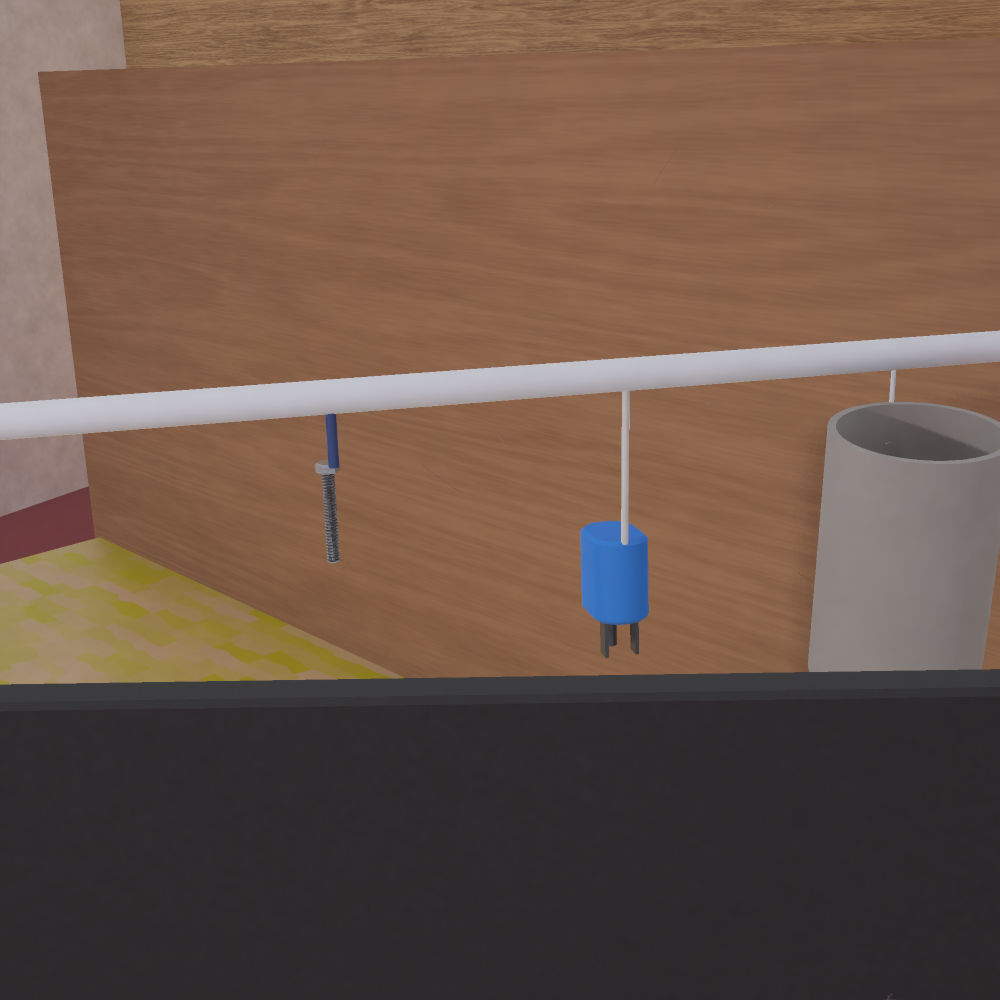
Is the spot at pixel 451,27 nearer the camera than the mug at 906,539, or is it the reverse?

the mug at 906,539

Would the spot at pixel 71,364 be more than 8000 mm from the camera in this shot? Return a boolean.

false

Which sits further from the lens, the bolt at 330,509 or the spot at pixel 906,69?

the spot at pixel 906,69

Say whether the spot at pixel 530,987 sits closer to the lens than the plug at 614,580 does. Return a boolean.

true

